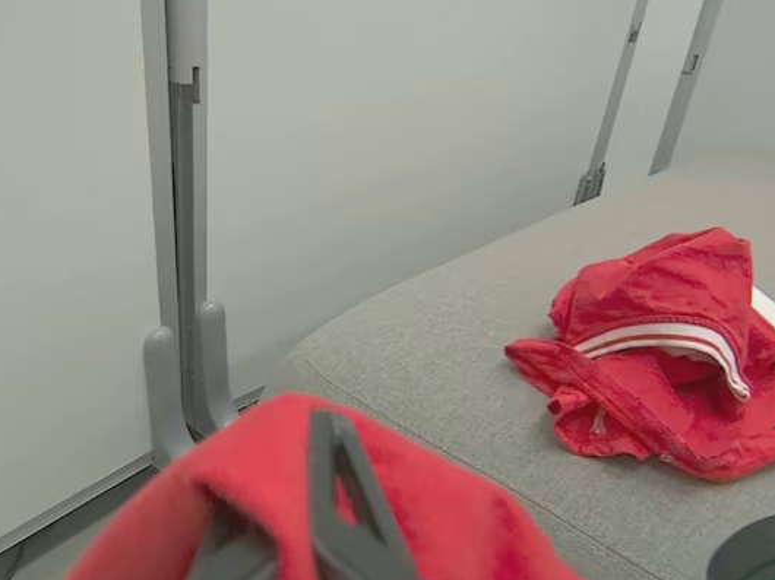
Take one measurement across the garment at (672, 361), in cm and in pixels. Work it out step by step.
Real size: about 17.3 cm
Opposite edges: (583, 269), (770, 462)
Apparent size = sqrt((770 - 583)^2 + (462 - 269)^2) = 269 px
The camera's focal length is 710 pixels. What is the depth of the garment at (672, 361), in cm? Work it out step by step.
Distance from the camera = focal length * real size / apparent size = 710 * 17.3 / 269 = 45.7 cm
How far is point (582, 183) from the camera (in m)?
1.494
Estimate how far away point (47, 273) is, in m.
0.644
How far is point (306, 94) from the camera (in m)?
0.798
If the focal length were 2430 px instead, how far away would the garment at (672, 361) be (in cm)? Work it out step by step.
Distance from the camera = focal length * real size / apparent size = 2430 * 17.3 / 269 = 156.3 cm
